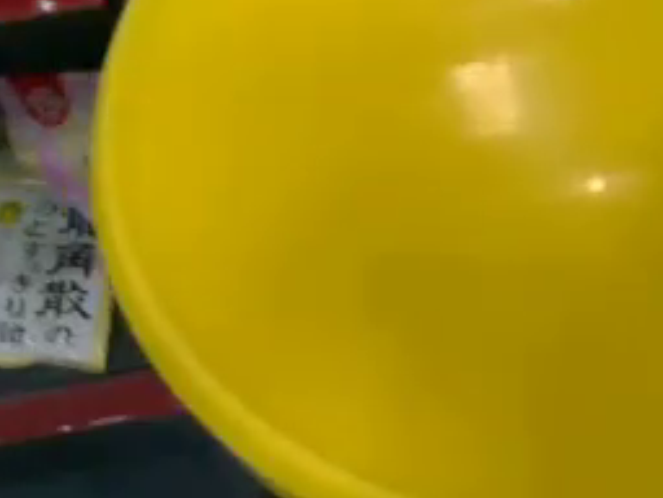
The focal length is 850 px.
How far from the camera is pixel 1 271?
77.6cm

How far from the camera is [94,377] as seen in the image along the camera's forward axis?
73.9 cm

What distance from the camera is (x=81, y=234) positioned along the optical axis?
77.9cm

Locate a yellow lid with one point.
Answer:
[628,193]

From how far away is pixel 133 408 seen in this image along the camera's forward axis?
746 millimetres

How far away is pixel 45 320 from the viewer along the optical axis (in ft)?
2.461

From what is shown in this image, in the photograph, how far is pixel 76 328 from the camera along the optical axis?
74.3 cm

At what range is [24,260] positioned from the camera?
777mm

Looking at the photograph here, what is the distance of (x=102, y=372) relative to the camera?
736 millimetres
